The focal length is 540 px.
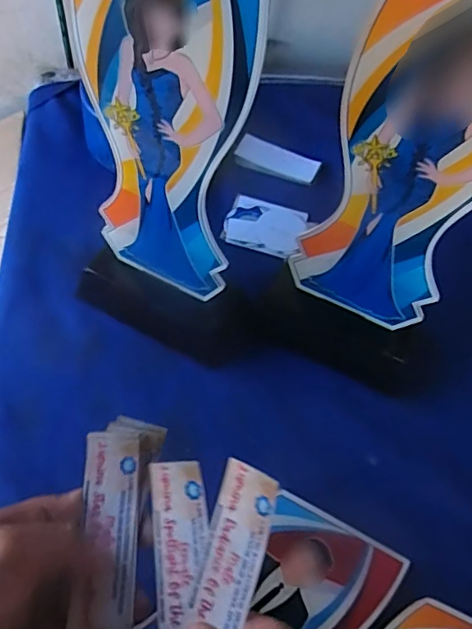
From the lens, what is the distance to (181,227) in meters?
0.362

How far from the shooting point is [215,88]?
10.58 inches

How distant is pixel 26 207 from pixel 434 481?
0.423 metres

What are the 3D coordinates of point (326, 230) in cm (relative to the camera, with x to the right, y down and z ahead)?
(6.0, -5.6, 36.9)

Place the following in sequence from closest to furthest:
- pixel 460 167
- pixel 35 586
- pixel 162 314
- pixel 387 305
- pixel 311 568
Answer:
pixel 35 586 < pixel 460 167 < pixel 311 568 < pixel 387 305 < pixel 162 314

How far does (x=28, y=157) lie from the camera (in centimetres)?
53.6

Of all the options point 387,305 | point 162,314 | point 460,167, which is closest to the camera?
point 460,167

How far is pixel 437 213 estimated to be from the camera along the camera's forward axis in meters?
0.321

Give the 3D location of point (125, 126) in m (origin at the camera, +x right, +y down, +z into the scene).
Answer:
(-0.064, -0.108, 0.313)

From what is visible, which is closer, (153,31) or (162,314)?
(153,31)

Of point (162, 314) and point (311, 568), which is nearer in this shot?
point (311, 568)

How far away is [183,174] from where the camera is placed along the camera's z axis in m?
0.323

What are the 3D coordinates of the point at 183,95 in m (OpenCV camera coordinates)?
(-0.027, -0.112, 0.279)

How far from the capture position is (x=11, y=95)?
2.145ft

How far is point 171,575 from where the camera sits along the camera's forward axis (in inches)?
10.67

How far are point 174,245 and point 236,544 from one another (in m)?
0.206

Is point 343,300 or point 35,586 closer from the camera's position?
point 35,586

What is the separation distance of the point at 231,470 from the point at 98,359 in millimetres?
192

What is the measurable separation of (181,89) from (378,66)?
97 mm

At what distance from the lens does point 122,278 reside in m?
0.441

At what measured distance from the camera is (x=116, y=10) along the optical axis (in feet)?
0.848

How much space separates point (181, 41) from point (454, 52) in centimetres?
12.3

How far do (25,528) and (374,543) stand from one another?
23.8 centimetres
